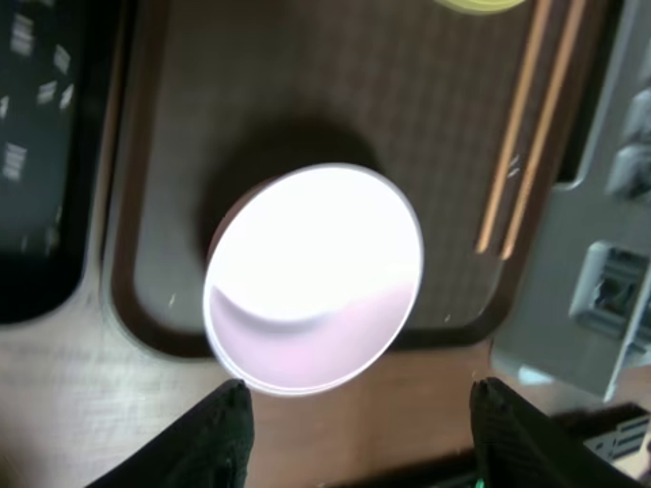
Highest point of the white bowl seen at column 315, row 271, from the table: 4.6 centimeters
